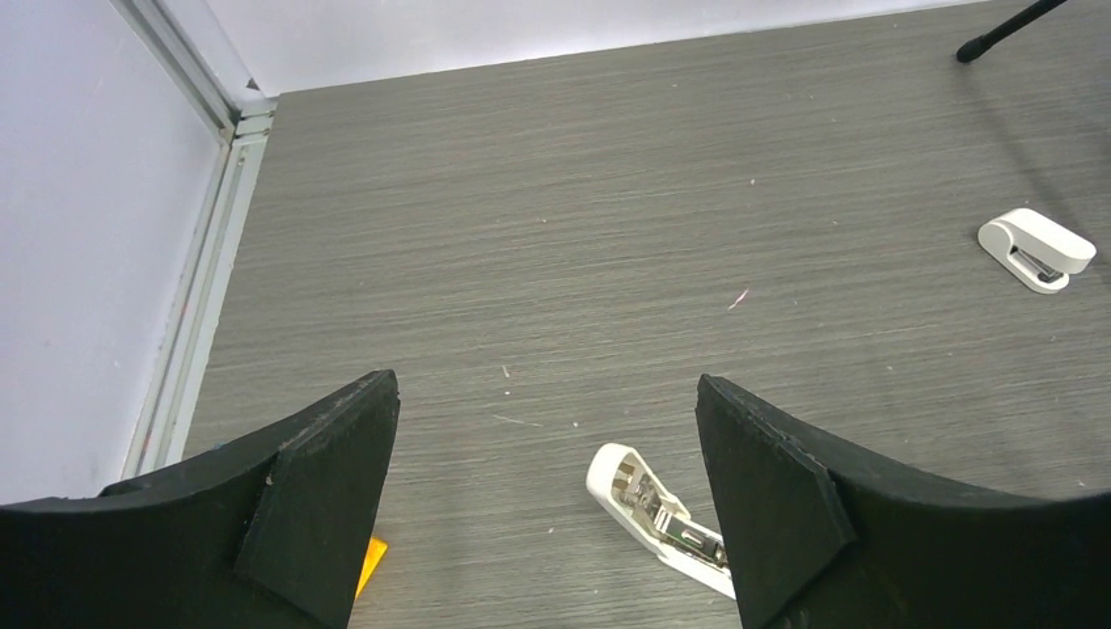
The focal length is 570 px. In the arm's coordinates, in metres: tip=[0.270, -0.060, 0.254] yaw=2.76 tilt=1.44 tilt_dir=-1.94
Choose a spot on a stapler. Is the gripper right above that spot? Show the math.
Stapler: at (1035, 248)
Going straight down, the gripper lands at: (585, 552)
Error right in the image ~ 0.329 m
Error up in the image ~ 0.191 m
Image right, in the arm's axes = (cos(yaw), sin(yaw)) = (cos(2.76), sin(2.76)) = (-0.928, 0.372)
Image up, in the arm's axes = (-sin(yaw), cos(yaw)) = (-0.372, -0.928)
Move = error right * image right + error up * image up = 0.329 * (-0.928, 0.372) + 0.191 * (-0.372, -0.928) = (-0.376, -0.055) m
Target = tip + move = (0.270, -0.060) + (-0.376, -0.055) = (-0.106, -0.115) m
Length of the move = sqrt((-0.376)**2 + (-0.055)**2) = 0.380 m
Lined up (within 0.02 m)? 0.380 >= 0.02, so no
